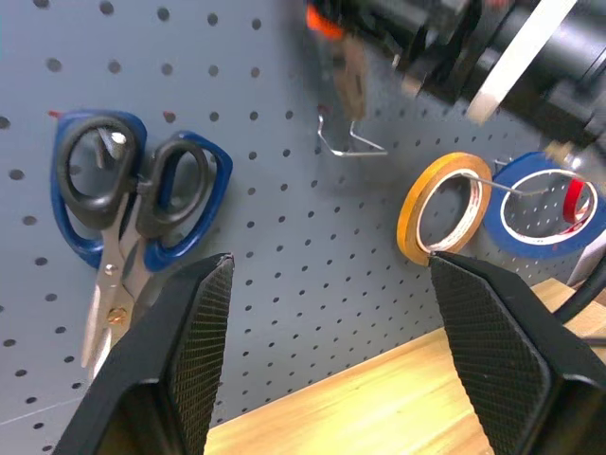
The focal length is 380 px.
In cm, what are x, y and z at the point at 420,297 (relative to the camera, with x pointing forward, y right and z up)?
(41.4, 13.0, -7.5)

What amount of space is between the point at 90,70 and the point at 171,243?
0.320 feet

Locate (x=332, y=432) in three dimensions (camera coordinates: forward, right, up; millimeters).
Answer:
(333, 26, -183)

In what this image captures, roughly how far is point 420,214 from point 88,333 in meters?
0.261

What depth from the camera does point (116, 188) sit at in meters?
0.174

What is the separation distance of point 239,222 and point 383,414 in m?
0.244

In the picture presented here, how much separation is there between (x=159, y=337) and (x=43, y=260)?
17.6 cm

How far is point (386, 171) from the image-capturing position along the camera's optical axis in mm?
295

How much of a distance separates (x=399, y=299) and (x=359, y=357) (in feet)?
0.253

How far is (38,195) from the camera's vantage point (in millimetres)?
182

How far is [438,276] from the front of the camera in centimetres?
10.6

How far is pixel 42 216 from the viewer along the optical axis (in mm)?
187

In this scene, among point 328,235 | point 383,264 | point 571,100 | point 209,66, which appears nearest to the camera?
point 571,100

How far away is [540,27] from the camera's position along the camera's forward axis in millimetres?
126

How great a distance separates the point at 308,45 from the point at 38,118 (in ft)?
0.475

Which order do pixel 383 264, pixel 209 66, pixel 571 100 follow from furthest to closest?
pixel 383 264, pixel 209 66, pixel 571 100

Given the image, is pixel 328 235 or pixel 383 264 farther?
pixel 383 264

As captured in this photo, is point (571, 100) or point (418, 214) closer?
point (571, 100)

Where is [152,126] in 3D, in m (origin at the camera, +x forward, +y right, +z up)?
(0.193, -0.078, 0.054)

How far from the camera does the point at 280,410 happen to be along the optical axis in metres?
0.346

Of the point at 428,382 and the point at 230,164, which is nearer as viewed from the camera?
the point at 230,164

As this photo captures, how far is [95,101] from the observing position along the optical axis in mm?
177

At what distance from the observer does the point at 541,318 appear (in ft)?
0.223
